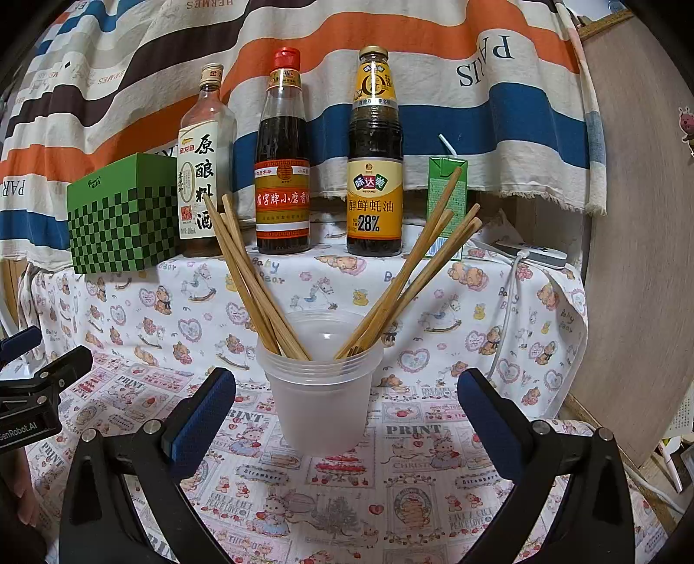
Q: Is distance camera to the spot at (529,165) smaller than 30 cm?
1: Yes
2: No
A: 1
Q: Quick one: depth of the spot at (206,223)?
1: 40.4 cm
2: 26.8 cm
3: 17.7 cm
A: 2
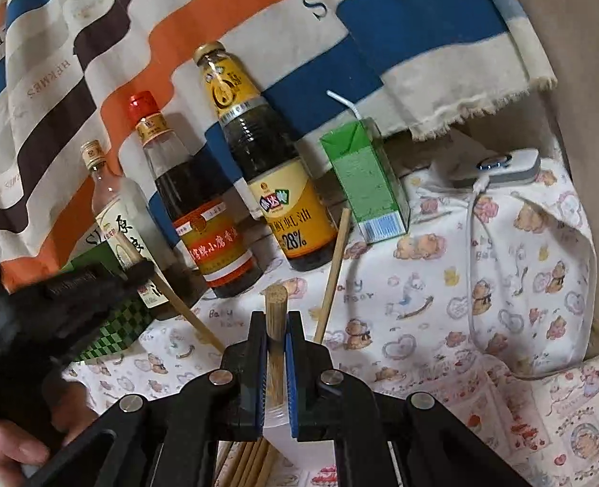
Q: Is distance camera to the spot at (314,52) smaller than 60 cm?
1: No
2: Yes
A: 2
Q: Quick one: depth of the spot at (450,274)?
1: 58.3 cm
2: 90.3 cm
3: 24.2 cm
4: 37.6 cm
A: 3
